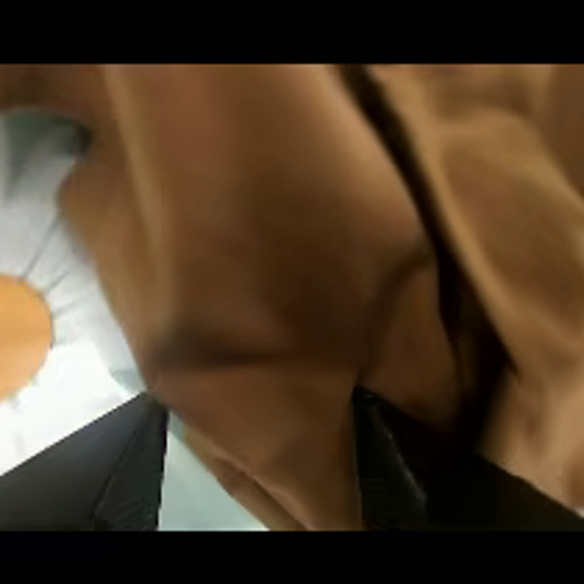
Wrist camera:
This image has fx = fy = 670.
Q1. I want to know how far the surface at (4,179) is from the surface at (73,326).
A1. My estimate is 1.8 inches.

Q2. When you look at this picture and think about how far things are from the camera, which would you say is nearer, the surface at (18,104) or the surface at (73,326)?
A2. The surface at (18,104), I think.

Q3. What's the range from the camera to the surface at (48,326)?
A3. Roughly 7.1 inches from the viewpoint.

